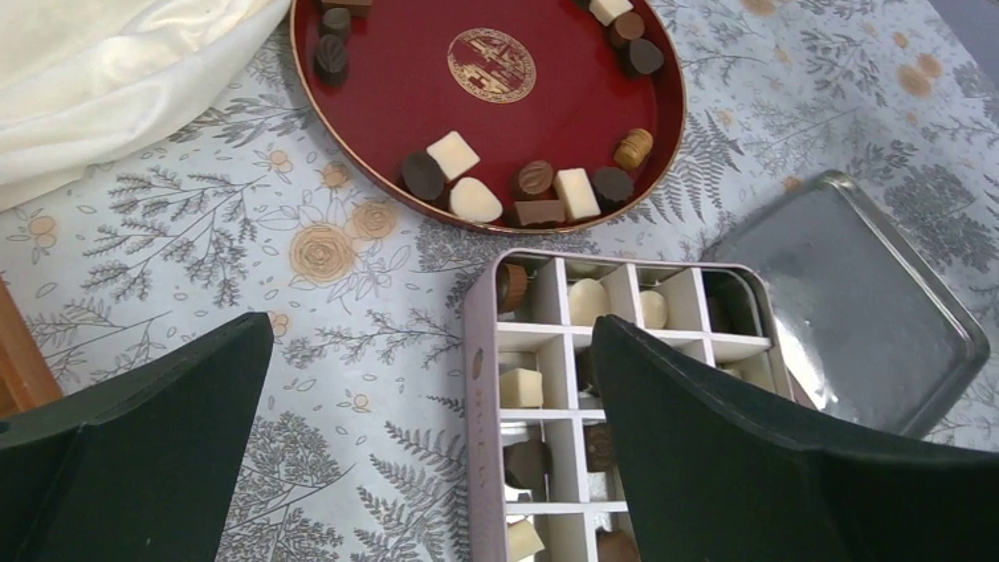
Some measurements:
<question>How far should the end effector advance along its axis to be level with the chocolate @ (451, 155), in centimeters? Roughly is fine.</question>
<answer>The along-axis distance from the fingertips to the chocolate @ (451, 155) works out to 21 cm.</answer>
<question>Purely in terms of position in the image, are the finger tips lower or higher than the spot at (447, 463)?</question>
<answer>The finger tips are higher in the image.</answer>
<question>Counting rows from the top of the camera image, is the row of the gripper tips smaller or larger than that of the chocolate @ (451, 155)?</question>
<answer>The row number is larger for the gripper tips.</answer>
